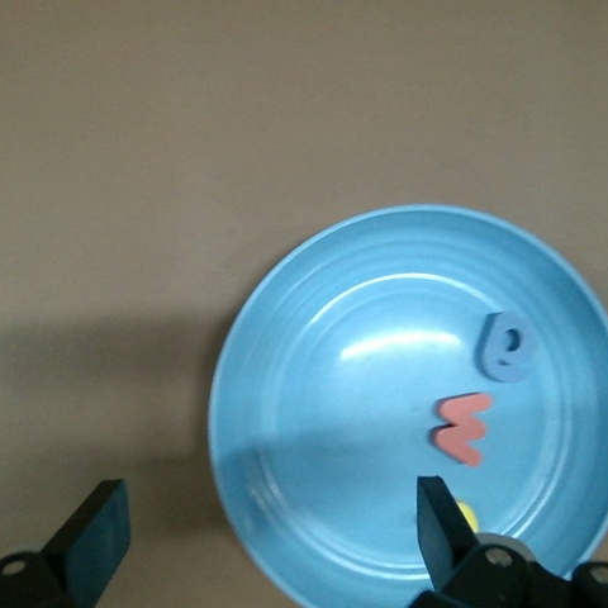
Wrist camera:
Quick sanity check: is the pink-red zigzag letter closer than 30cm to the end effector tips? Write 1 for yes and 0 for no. 1
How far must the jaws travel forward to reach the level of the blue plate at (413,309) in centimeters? Moving straight along its axis, the tool tip reaches the level of the blue plate after 8.7cm.
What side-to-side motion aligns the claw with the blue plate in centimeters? The lateral shift required before the jaws line up with the blue plate is 6.6cm right.
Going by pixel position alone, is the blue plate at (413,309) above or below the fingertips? In the photo, the blue plate at (413,309) is above the fingertips.
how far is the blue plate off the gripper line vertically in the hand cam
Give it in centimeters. To line the gripper up with the blue plate in its own frame, it must move 4.8cm up.
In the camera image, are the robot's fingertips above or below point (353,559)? The robot's fingertips appear above point (353,559) in the camera image.
